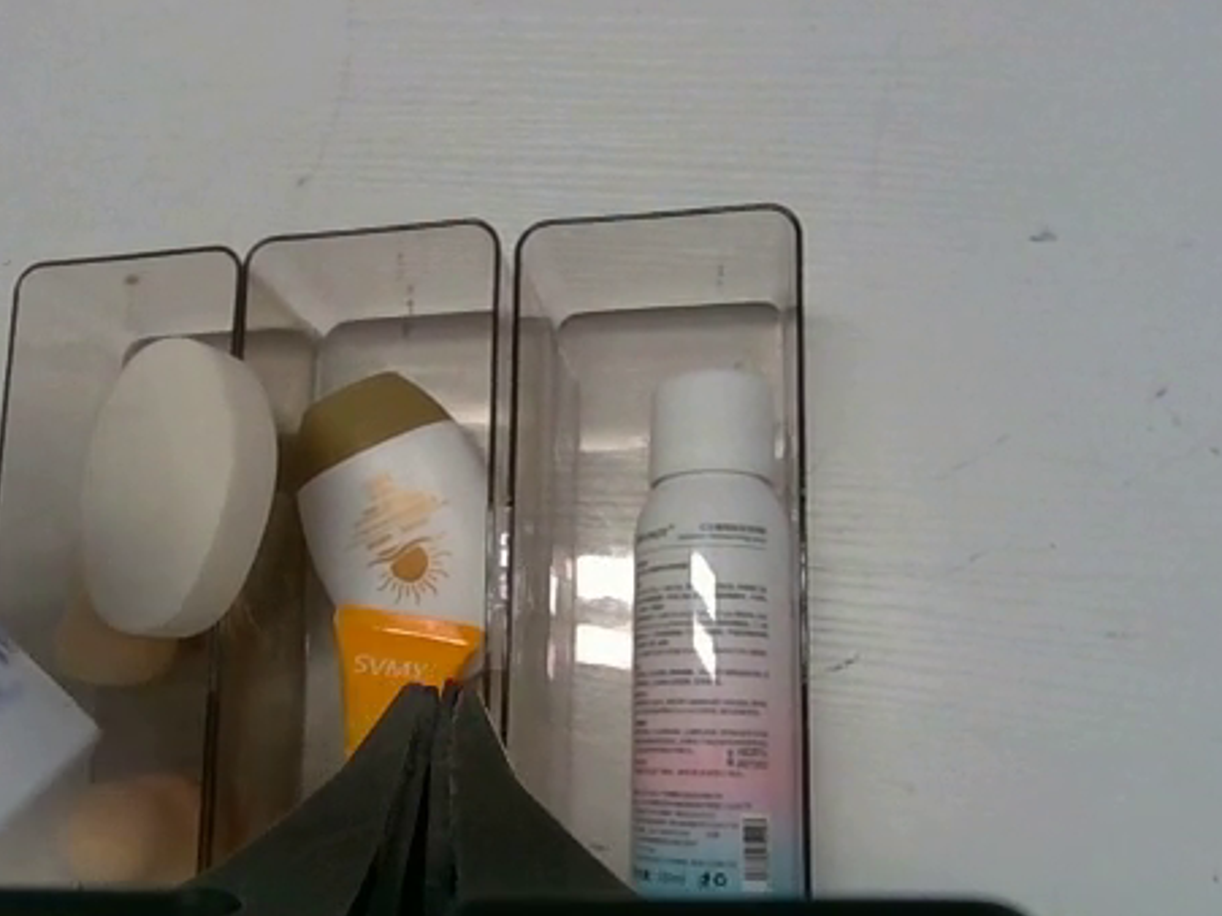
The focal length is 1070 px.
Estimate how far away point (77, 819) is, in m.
0.312
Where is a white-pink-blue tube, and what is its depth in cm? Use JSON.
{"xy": [713, 646], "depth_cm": 28.1}
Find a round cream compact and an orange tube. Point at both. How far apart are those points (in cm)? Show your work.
Round cream compact: pixel (174, 486), depth ≈ 29.4 cm
Orange tube: pixel (388, 540), depth ≈ 32.6 cm
Difference in the image plane ≈ 5.8 cm
Depth difference = 32.6 - 29.4 = 3.2 cm
Total distance = √(difference in the image plane² + depth difference²) = √(5.8² + 3.2²) = 6.6 cm
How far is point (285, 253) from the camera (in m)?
0.319
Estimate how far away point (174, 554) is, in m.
0.290
